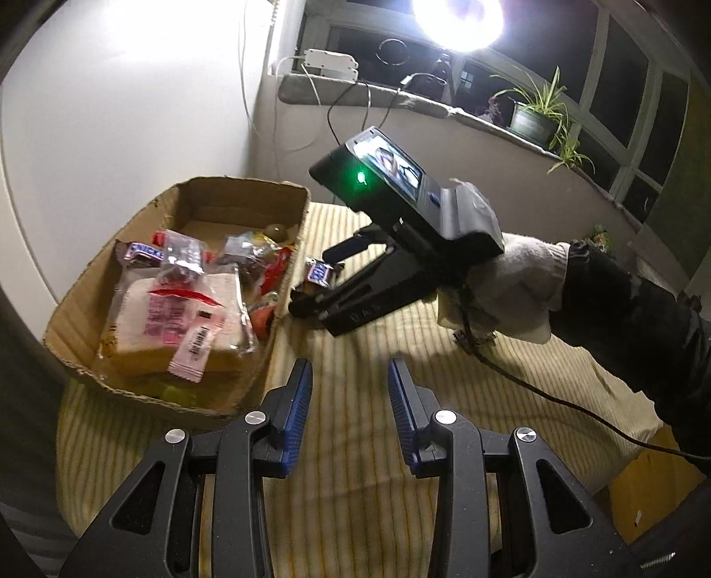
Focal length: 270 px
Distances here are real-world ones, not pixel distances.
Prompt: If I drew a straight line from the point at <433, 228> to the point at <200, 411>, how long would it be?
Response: About 15.0 cm

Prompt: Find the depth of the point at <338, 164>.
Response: About 13.4 cm

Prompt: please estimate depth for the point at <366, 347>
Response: About 22.7 cm

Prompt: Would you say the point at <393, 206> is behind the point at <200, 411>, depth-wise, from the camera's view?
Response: Yes

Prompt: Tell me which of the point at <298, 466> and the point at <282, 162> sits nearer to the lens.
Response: The point at <298, 466>

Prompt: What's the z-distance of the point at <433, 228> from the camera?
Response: About 14.1 cm

